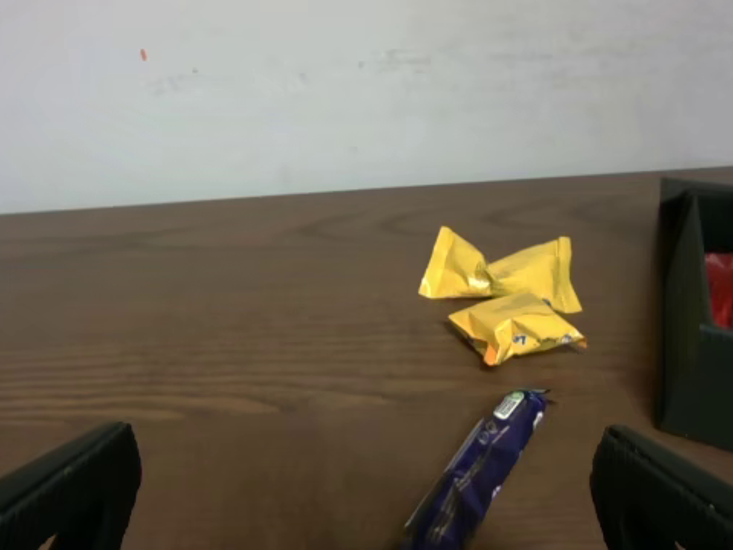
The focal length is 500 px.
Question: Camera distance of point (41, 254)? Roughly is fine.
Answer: Around 50 cm.

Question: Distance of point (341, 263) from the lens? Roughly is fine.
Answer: Its depth is about 46 cm.

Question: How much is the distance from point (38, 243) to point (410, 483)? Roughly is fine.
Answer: Straight line: 47 cm.

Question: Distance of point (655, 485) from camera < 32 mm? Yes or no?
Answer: no

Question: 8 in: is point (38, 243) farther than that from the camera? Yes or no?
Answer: yes

